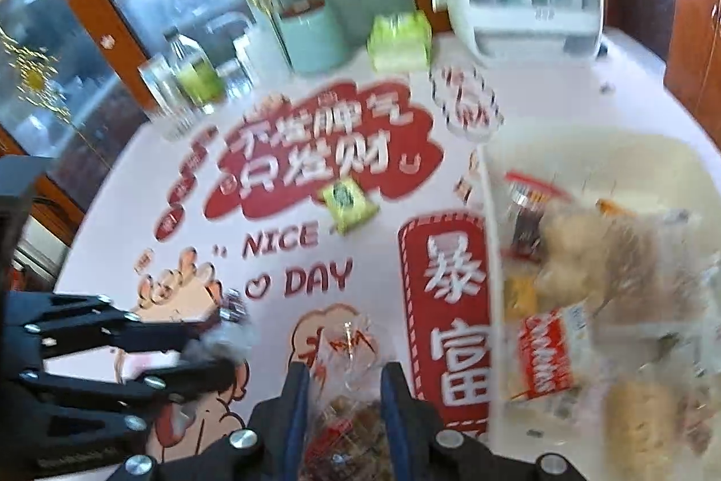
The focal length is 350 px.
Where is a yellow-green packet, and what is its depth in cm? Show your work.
Location: (347, 203)
Opposite edges: (331, 212), (364, 194)
Size in the image = sqrt((364 - 331)^2 + (212 - 194)^2) = 38 px
True size ≈ 4.0 cm
Distance from the camera = focal length * true size / size in the image = 350 * 4.0 / 38 = 36.8 cm
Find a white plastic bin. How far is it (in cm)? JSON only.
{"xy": [573, 151], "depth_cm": 26.3}
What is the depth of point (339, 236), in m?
0.363
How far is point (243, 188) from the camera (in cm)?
45.2
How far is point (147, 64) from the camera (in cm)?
59.0
